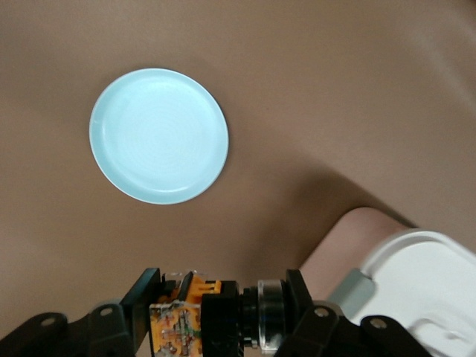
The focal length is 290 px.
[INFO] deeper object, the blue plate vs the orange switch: The blue plate.
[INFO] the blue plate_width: 18.8 centimeters.
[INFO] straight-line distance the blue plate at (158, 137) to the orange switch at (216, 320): 32.3 centimeters.
